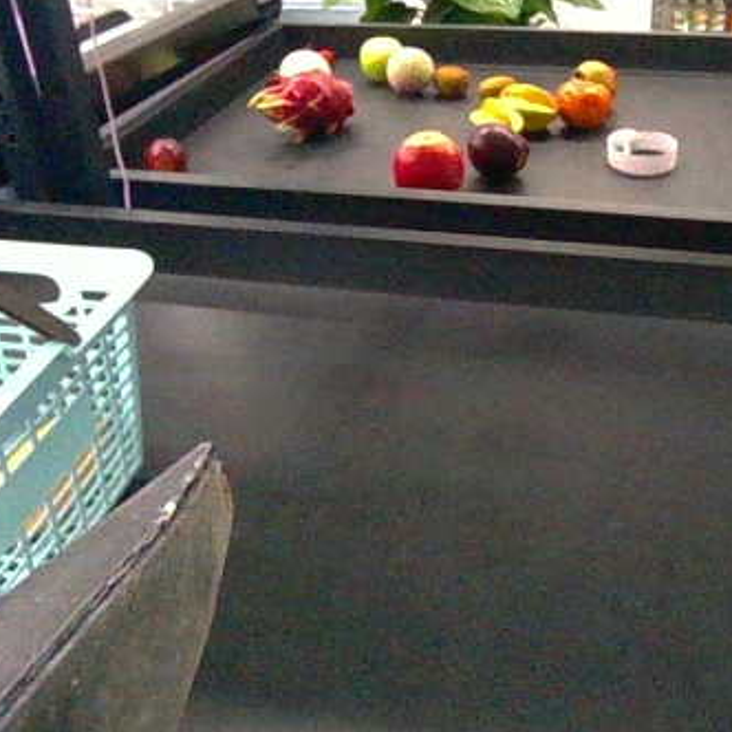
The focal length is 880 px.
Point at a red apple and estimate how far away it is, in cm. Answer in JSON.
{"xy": [428, 159], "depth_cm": 111.2}
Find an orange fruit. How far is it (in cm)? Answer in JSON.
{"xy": [585, 102], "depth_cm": 130.9}
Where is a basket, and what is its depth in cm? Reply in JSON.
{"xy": [36, 413], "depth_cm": 53.1}
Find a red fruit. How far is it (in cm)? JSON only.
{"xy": [168, 157], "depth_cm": 113.1}
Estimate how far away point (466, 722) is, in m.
0.54
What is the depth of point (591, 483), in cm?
70.5
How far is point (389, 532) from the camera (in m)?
0.67
